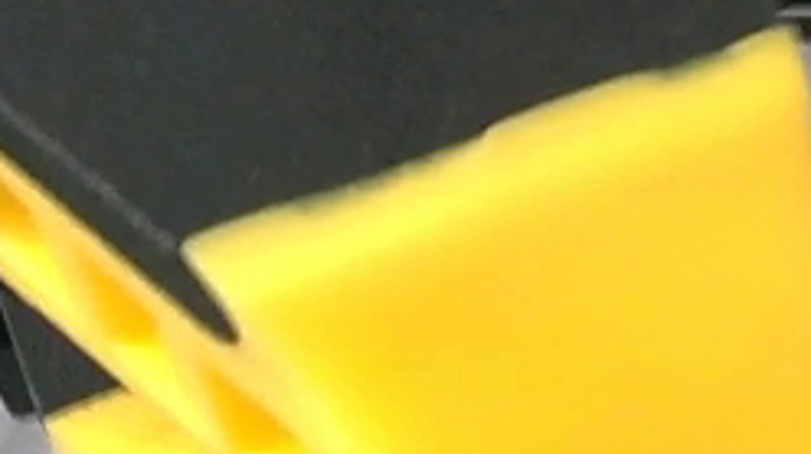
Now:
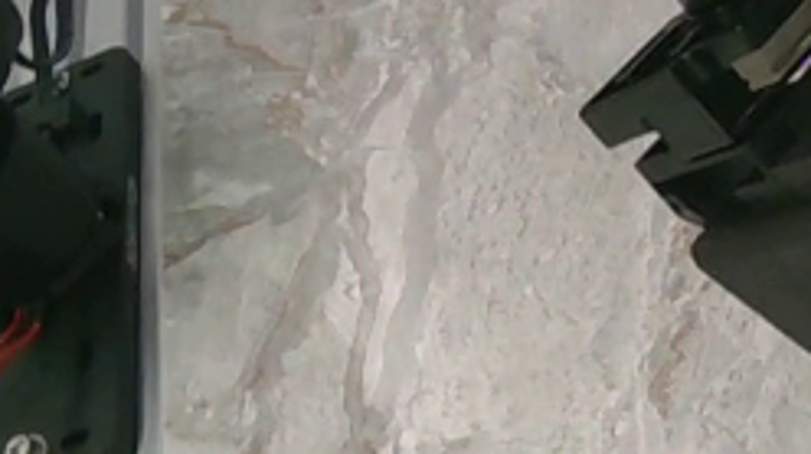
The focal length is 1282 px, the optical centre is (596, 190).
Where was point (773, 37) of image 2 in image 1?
moved
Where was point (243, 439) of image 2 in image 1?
out of view
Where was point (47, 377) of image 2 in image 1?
out of view
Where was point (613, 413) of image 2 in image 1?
out of view
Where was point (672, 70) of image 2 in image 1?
moved
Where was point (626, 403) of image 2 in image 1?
out of view
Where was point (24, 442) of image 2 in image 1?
out of view
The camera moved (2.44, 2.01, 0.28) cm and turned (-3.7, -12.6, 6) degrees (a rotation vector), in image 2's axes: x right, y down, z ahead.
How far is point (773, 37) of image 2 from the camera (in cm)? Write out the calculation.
Match in image 1: it moved, so can't triangulate
Depth ≈ 21.6 cm
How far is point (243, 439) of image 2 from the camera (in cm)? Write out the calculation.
Match in image 1: out of view, so can't triangulate
Depth ≈ 41.9 cm
